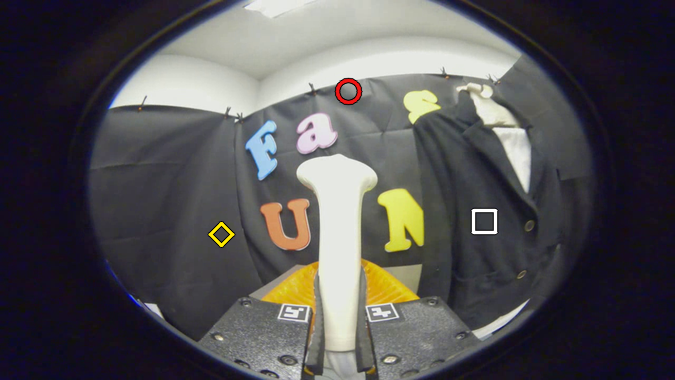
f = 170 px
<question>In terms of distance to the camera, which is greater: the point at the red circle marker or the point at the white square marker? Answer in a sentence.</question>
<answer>For the point at the red circle marker versus the point at the white square marker, the deeper object is the point at the red circle marker.</answer>
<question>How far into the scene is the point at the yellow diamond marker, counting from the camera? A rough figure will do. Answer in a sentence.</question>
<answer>The point at the yellow diamond marker is at a depth of 0.64 m.</answer>
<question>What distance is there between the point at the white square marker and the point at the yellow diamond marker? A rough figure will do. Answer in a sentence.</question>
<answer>As the crow flies, the point at the white square marker to the point at the yellow diamond marker is 0.95 m.</answer>
